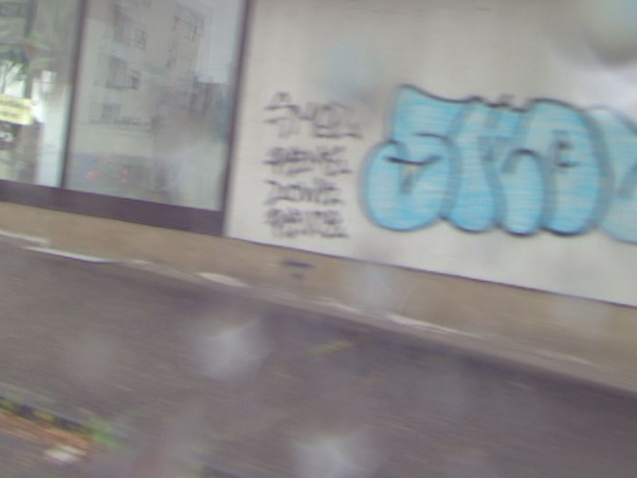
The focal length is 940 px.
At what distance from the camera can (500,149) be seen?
26.3 ft

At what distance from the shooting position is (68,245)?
33.2 ft

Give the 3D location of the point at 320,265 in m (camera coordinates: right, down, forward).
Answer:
(0.01, 0.23, 8.77)

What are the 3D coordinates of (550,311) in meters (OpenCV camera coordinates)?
(1.89, 0.56, 7.84)

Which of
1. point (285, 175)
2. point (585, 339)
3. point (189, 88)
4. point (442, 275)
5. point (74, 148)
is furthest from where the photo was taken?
point (189, 88)

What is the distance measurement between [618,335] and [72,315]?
425 cm

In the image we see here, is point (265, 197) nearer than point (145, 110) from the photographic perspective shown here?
Yes

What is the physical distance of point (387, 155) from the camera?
27.7ft

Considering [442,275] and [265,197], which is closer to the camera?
[442,275]

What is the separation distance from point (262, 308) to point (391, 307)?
1.16 m

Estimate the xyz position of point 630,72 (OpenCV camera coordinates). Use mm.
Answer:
(2483, -1281, 7550)

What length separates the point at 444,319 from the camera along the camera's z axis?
8220 mm

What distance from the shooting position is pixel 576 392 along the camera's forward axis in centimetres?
689

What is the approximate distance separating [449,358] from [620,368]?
52.6 inches

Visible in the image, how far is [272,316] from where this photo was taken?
801cm

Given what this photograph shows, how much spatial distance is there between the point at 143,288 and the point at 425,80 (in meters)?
3.11

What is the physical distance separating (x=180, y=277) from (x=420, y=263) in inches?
96.9

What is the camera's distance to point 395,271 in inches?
332

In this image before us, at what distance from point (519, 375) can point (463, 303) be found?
1.18 m

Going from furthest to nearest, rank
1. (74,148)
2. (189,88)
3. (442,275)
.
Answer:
(189,88) → (74,148) → (442,275)

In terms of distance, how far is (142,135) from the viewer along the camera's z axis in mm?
11180

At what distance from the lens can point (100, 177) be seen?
34.7 feet

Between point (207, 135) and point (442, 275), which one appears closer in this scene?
point (442, 275)
